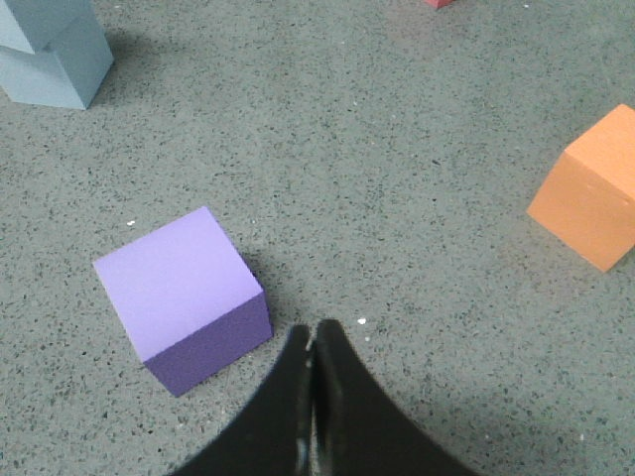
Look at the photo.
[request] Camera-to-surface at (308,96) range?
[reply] The surface at (308,96) is at a depth of 0.384 m.
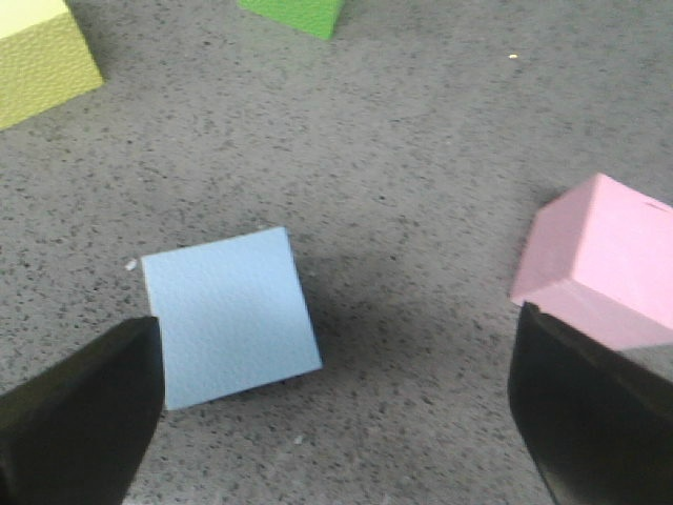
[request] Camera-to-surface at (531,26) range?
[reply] The surface at (531,26) is at a depth of 0.361 m.
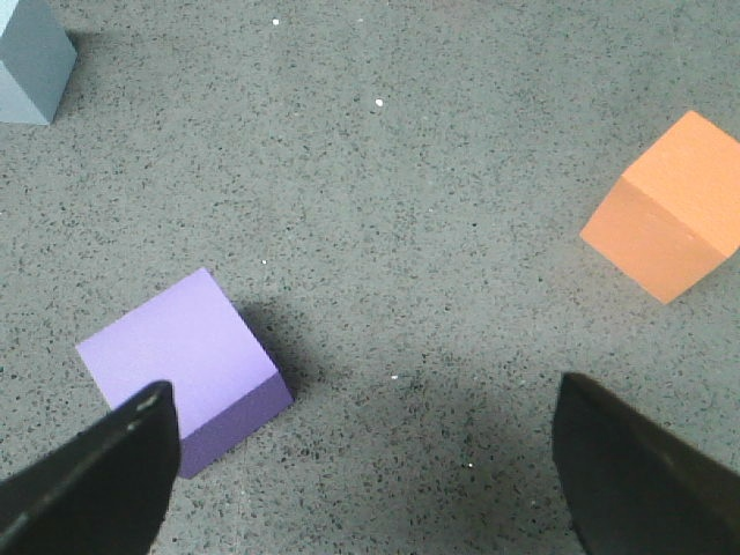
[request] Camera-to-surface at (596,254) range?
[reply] The surface at (596,254) is at a depth of 0.324 m.
